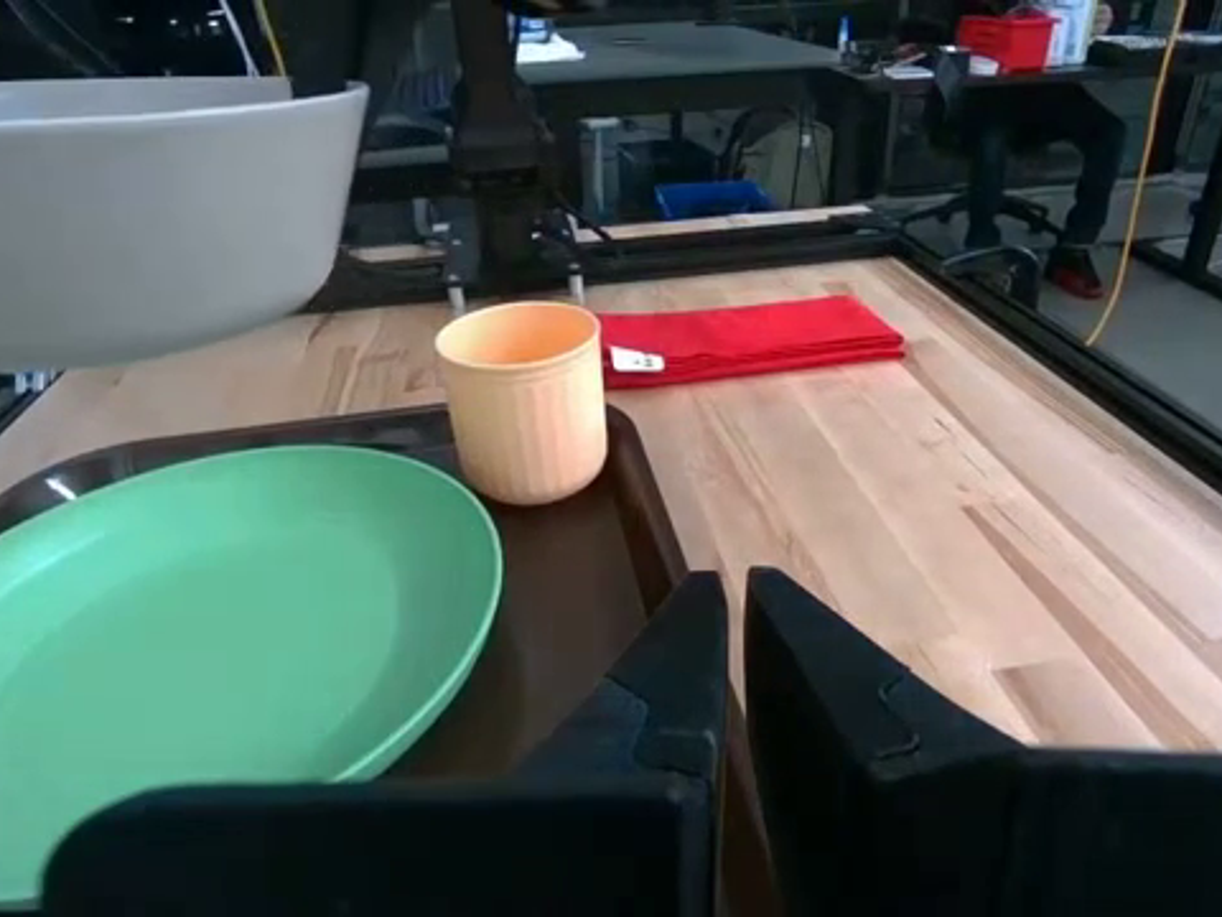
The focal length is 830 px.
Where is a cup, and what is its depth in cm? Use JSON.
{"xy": [528, 398], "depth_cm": 40.7}
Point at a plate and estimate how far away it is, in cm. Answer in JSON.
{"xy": [154, 648], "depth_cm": 36.2}
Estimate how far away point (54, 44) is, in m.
0.598
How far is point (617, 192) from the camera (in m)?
3.463
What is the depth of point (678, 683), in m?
0.071
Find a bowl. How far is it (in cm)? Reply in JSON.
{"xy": [75, 210], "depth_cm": 18.5}
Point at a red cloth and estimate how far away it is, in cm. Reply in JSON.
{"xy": [749, 332], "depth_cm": 63.6}
